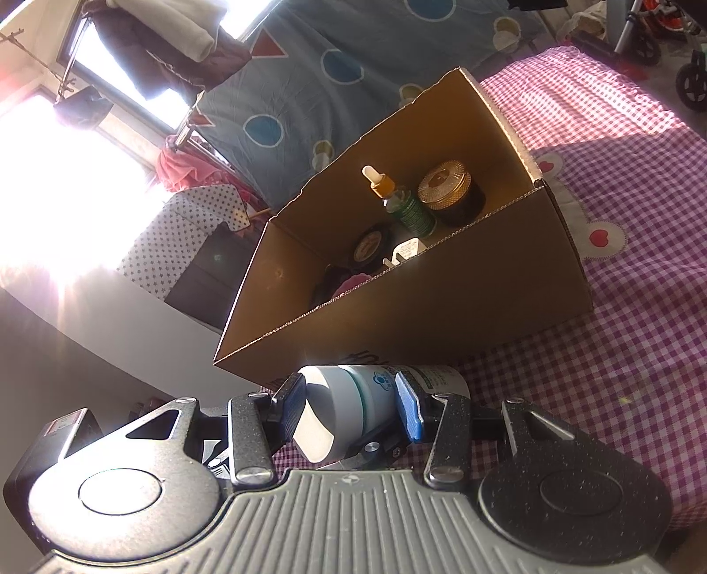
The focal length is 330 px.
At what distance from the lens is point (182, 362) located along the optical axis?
93.3 centimetres

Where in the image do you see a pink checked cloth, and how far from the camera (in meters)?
(619, 353), 0.140 meters

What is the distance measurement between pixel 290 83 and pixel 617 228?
1518 mm

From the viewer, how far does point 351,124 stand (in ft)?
4.611

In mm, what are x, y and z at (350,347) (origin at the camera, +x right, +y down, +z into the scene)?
(-1, 32, 224)

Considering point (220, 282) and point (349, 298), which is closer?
point (349, 298)

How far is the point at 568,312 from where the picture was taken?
167mm

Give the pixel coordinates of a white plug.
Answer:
[408,251]

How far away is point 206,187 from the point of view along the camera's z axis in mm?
1268

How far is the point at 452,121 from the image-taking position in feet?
0.883

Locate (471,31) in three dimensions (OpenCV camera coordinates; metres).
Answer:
(0.495, -1.114, 0.953)

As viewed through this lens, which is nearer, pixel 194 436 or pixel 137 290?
pixel 194 436

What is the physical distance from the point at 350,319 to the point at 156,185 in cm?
206.9

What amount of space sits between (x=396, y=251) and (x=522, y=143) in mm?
152

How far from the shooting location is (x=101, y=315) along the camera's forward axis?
76.8cm

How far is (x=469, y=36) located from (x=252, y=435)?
1533 mm

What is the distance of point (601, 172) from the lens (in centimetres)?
19.8

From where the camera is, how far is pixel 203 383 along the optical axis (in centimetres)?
96.1

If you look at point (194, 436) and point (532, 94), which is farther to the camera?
point (532, 94)
